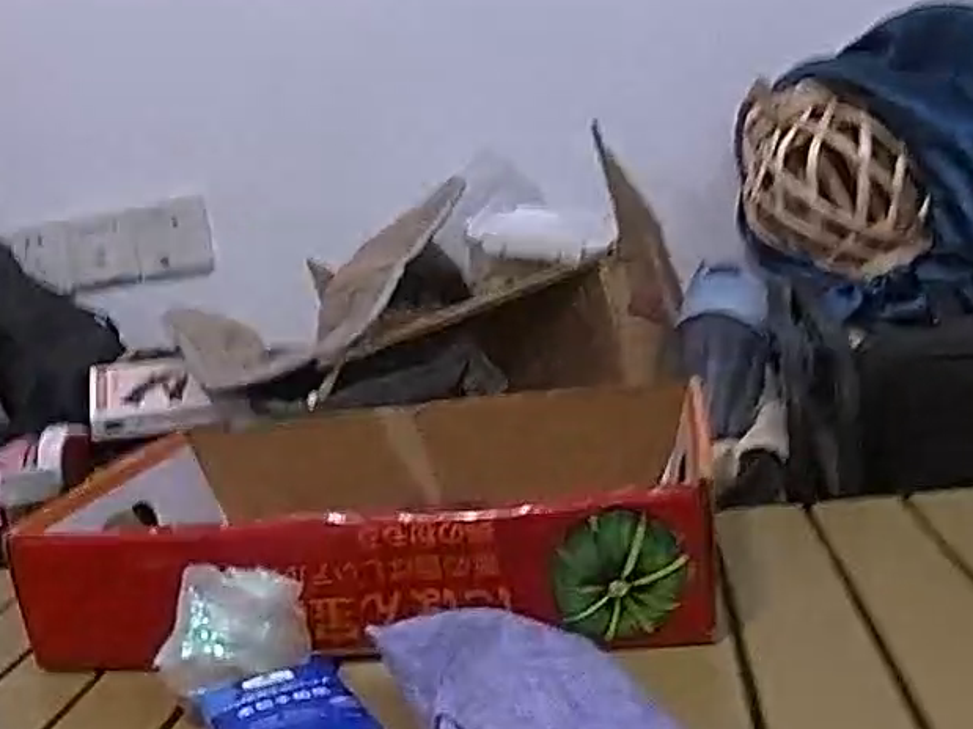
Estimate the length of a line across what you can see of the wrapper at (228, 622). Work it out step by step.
Actual size ≈ 5.8 cm
Endpoints: (164, 643), (299, 599)
Size in the image = sqrt((299 - 164)^2 + (643 - 599)^2) = 142 px
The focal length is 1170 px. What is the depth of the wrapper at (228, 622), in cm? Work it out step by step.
Depth = focal length * actual size / size in the image = 1170 * 5.8 / 142 = 47.8 cm
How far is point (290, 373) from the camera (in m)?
0.90
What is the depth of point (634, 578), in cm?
48.2
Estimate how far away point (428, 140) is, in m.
1.23
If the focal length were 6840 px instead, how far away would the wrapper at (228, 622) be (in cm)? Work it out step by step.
Depth = focal length * actual size / size in the image = 6840 * 5.8 / 142 = 279.4 cm
